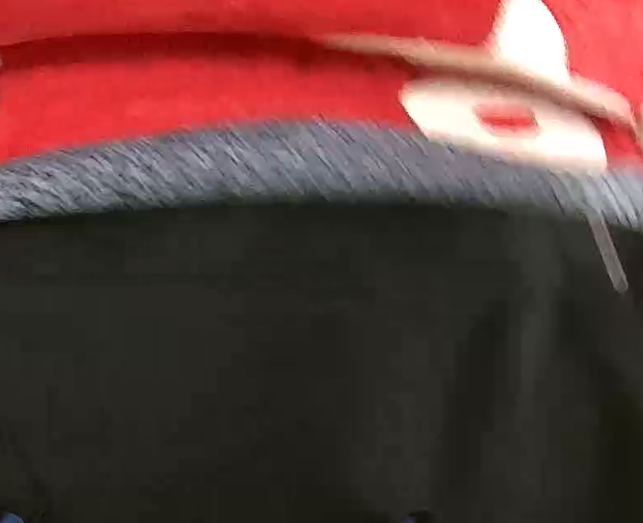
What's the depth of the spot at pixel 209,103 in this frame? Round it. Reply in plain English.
The spot at pixel 209,103 is at a depth of 19 centimeters.

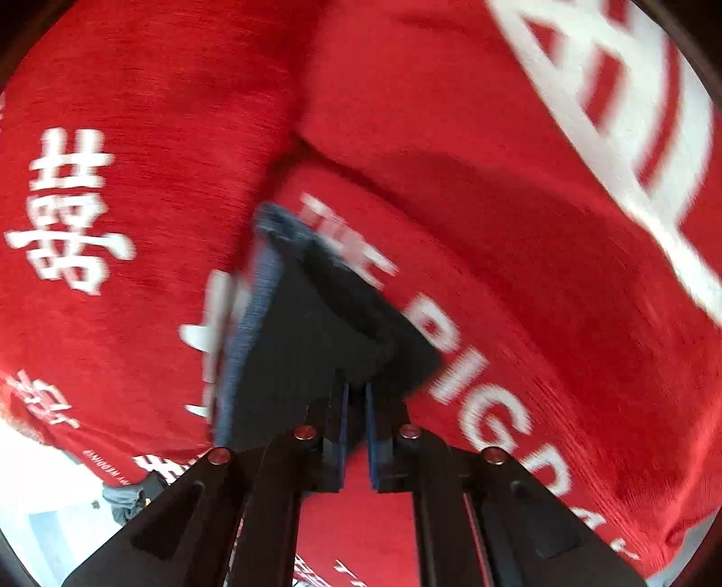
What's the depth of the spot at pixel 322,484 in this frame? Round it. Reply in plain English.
The spot at pixel 322,484 is at a depth of 6 centimeters.

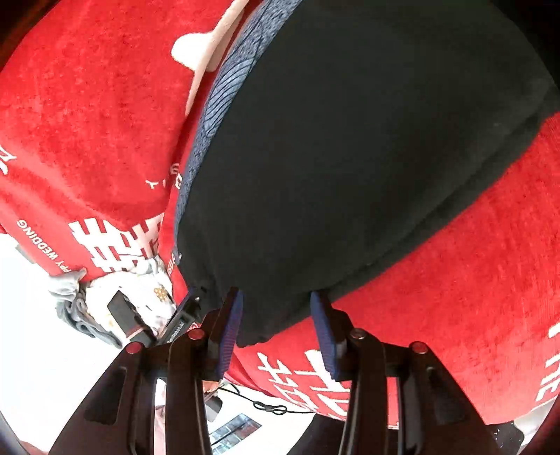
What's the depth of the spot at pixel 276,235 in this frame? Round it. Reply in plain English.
The spot at pixel 276,235 is at a depth of 15 centimeters.

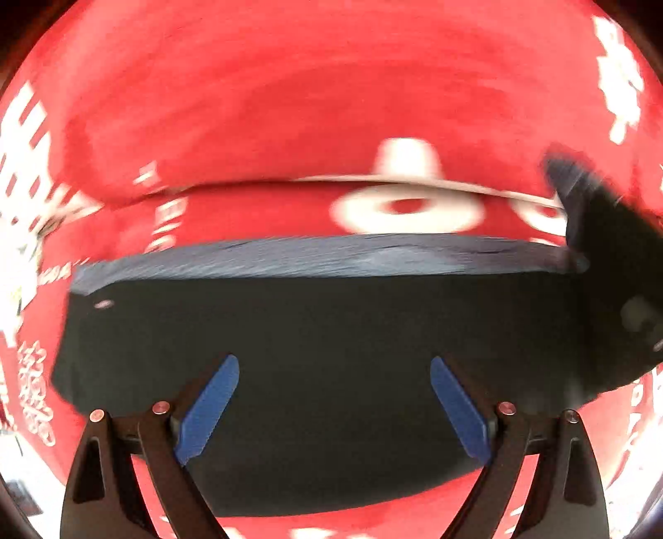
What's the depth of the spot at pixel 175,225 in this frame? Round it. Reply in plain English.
The spot at pixel 175,225 is at a depth of 22 centimeters.

